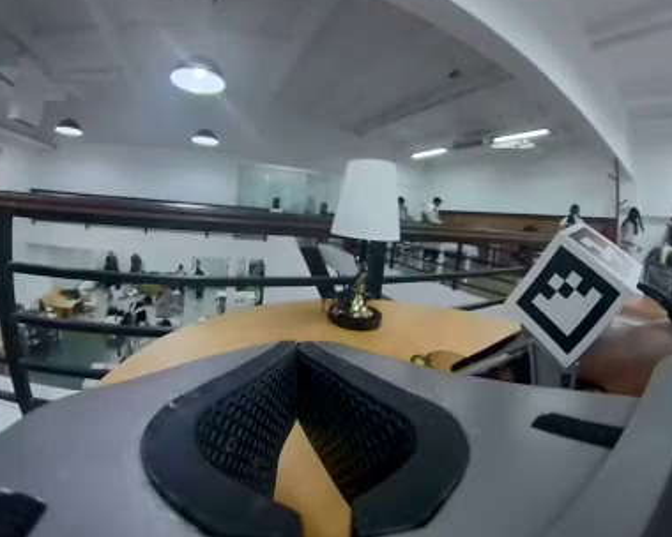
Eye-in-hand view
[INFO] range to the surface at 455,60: 292 centimetres
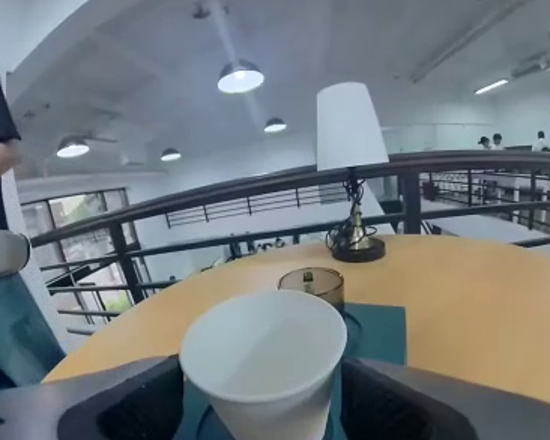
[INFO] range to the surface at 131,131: 393 centimetres
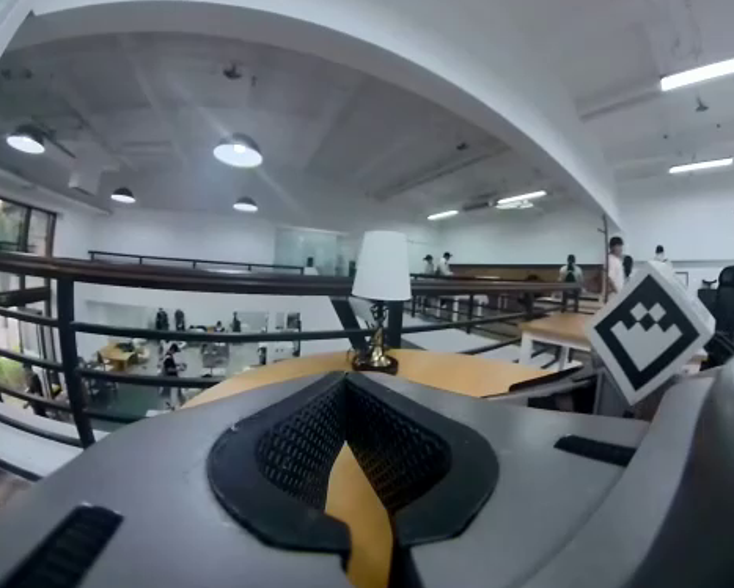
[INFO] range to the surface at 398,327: 107 centimetres
